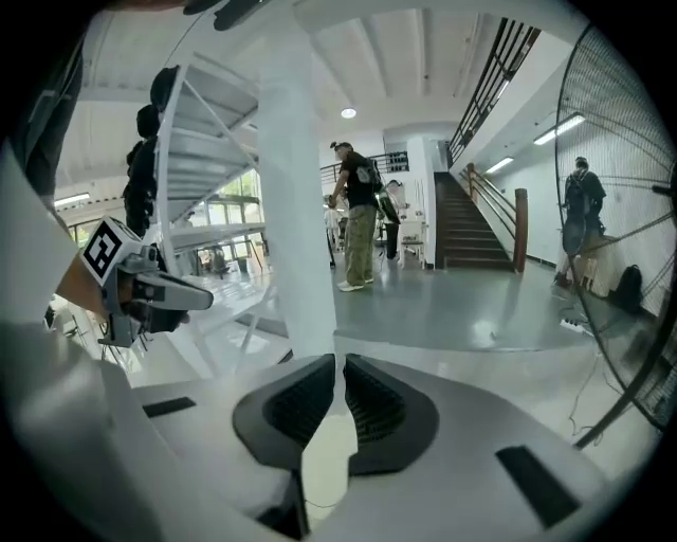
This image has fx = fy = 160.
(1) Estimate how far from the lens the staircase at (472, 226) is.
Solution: 105.5 inches
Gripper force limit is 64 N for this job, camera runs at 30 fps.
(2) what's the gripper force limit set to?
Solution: The gripper force limit is 64 N.
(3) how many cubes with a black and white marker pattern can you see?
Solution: Just one.
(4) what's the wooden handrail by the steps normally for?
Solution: It gives people something to hold onto while going up or down the steps.
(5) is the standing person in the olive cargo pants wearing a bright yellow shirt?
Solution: No, the shirt is black.
